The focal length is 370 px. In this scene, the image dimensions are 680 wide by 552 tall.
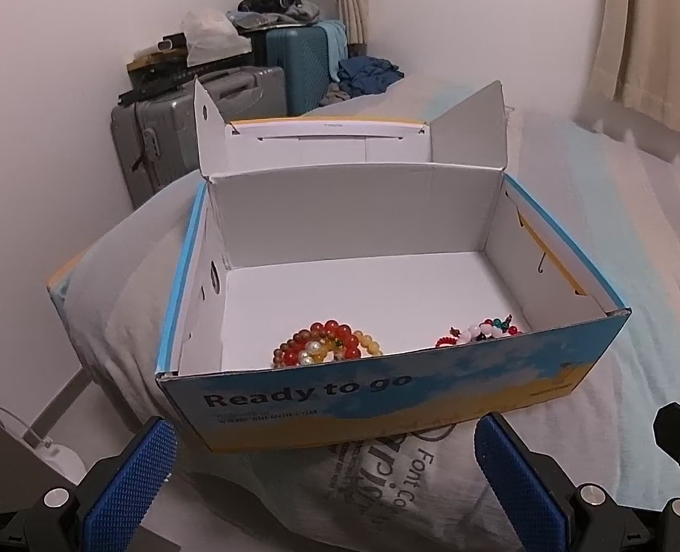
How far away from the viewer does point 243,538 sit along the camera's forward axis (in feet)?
2.06

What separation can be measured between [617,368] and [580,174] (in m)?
0.66

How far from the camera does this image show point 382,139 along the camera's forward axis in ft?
1.99

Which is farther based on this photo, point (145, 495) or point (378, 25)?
point (378, 25)

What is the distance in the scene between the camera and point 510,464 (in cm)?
7.9

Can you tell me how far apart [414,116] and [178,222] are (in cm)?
78.3

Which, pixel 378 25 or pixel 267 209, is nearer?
pixel 267 209

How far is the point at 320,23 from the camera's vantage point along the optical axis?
3.559 ft

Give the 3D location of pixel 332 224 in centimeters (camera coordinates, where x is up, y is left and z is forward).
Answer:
(5.8, 0.8, 41.6)

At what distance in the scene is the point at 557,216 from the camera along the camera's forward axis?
0.59 m

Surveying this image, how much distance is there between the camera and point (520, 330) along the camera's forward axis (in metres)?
0.37

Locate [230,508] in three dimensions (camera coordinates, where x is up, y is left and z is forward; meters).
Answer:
(-0.508, 0.241, 0.679)

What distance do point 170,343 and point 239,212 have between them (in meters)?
0.21

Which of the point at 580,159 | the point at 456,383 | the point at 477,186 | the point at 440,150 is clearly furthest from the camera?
the point at 580,159

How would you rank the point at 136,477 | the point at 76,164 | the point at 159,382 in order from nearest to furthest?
1. the point at 136,477
2. the point at 159,382
3. the point at 76,164

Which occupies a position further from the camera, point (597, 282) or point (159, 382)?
point (597, 282)

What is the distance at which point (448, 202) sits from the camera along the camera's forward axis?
16.53 inches

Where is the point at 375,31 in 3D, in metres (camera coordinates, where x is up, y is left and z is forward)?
(0.967, -0.147, 1.237)

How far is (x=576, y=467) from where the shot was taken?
25.1 centimetres

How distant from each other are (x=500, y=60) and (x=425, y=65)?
28.9 cm

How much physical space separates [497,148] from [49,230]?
95.1 centimetres

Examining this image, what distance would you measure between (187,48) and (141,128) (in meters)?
0.25

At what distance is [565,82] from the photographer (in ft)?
3.43
